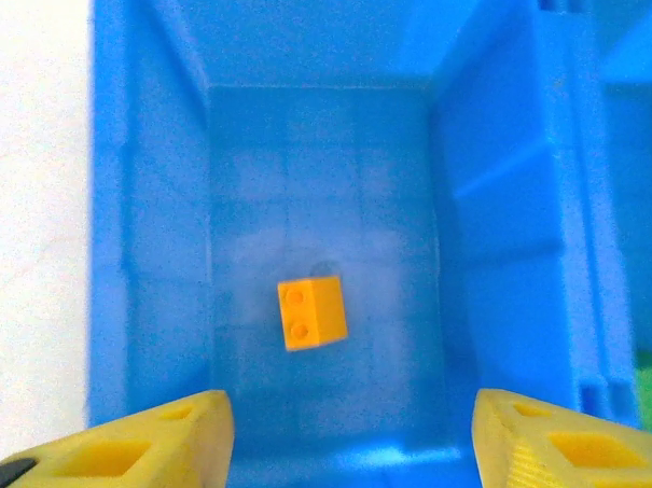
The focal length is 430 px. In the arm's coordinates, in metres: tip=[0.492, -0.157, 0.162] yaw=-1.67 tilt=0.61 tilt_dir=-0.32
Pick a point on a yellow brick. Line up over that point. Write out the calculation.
Yellow brick: pixel (313, 308)
Going straight down, the gripper lands at: (313, 357)
Error right in the picture ≈ -0.003 m
Error up in the picture ≈ 0.026 m
Picture right, in the arm's axes = (cos(yaw), sin(yaw)) = (cos(-1.67), sin(-1.67)) = (-0.099, -0.995)
Picture up, in the arm's axes = (-sin(yaw), cos(yaw)) = (0.995, -0.099)
Move = error right × picture right + error up × picture up = -0.003 × (-0.099, -0.995) + 0.026 × (0.995, -0.099) = (0.026, 0.000) m
New position = tip + move = (0.492, -0.157) + (0.026, 0.000) = (0.518, -0.157) m
Length of the move = √(0.026² + 0.000²) = 0.026 m
Lined up before moving (within 0.02 m)? 0.026 ≥ 0.02, so no
